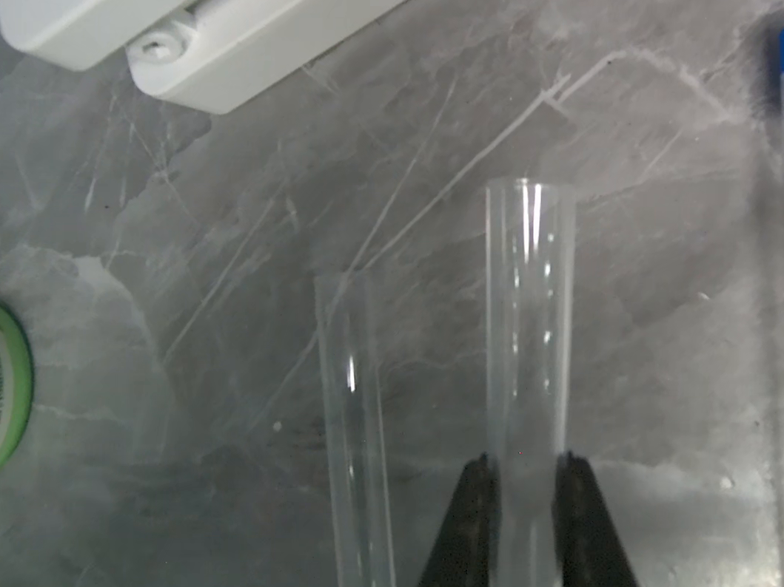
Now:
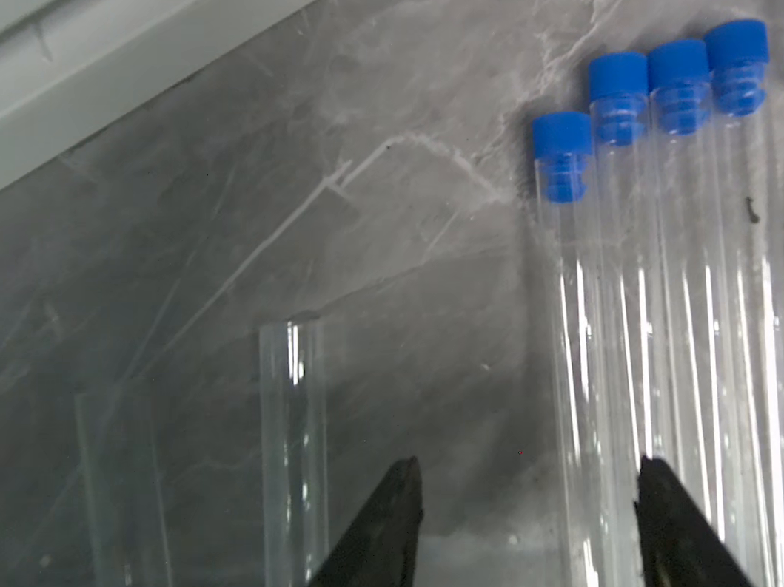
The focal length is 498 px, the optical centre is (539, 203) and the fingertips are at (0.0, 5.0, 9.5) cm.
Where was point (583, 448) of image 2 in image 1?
out of view
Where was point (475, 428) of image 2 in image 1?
[689, 360]
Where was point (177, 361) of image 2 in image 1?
[395, 261]
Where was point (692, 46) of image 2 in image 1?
out of view
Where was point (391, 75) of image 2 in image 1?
out of view
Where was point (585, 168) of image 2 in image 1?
out of view
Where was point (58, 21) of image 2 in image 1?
out of view
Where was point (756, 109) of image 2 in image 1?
out of view
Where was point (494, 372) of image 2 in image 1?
[714, 303]
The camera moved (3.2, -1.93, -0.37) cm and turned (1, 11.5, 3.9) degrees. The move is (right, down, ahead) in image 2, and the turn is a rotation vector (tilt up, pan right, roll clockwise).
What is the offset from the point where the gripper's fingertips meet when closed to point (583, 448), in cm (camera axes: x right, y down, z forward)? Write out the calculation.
Same point in image 1: out of view, so can't triangulate
Depth ≈ 13.0 cm
Right of the camera ≈ 1.2 cm
Down from the camera ≈ 6.0 cm
From the fingertips = (right, down, depth) - fingertips = (1.2, 6.0, 13.0) - (0.0, 5.0, 9.5) = (1.2, 1.0, 3.5) cm
Between the fingers? no
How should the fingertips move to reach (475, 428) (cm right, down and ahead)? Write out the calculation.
Same point in image 1: (689, 360)
Lens distortion: small
Corrected for the turn = (689, 360) rotated by (-1, -11.5, -3.9) degrees = (596, 356)
Disparity in x = 596 - 475 = 121 px
Pixels from centre = 596 - 539 = 57 px
Depth = (focal length · move right - pixels from centre · move ahead) / disparity = (498 · 3.2 - 57 · (-0.37)) / 121 = (1593.6 - (-21.09)) / 121 = 1614.69 / 121 = 13.3 cm
Right of the camera ≈ -1.7 cm
Down from the camera ≈ 5.6 cm
From the fingertips = (right, down, depth) - fingertips = (-1.7, 5.6, 13.3) - (0.0, 5.0, 9.5) = (-1.7, 0.6, 3.8) cm
Between the fingers? no
